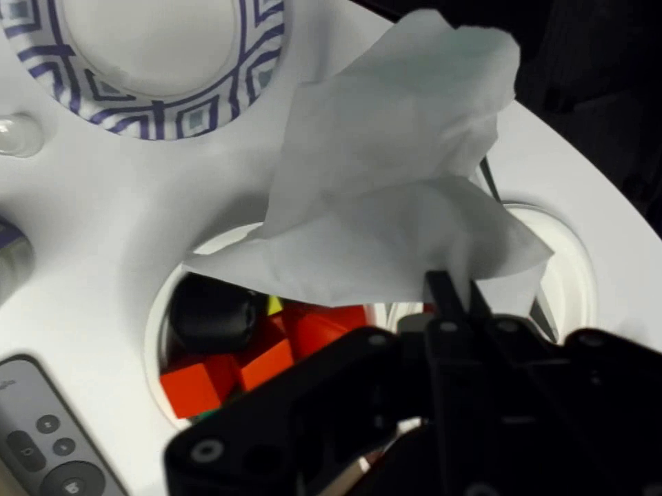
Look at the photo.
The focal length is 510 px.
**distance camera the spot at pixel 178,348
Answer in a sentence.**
That's 322 millimetres.

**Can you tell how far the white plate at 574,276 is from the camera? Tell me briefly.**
Somewhere near 460 millimetres.

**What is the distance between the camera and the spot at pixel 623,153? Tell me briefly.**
1431 millimetres, roughly.

